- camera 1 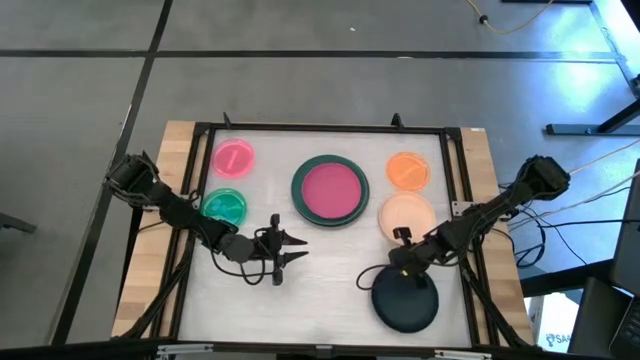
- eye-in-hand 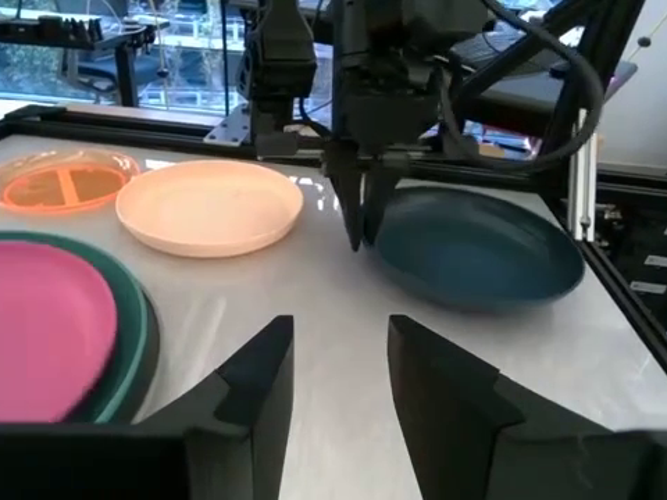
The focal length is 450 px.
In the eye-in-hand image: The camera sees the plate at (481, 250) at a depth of 17.7 inches.
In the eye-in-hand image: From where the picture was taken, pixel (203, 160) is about 22.6 inches away.
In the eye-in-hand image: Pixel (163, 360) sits 11.5 inches from the camera.
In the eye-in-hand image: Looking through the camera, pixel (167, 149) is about 23.1 inches away.
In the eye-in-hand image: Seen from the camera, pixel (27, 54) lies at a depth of 106.6 inches.
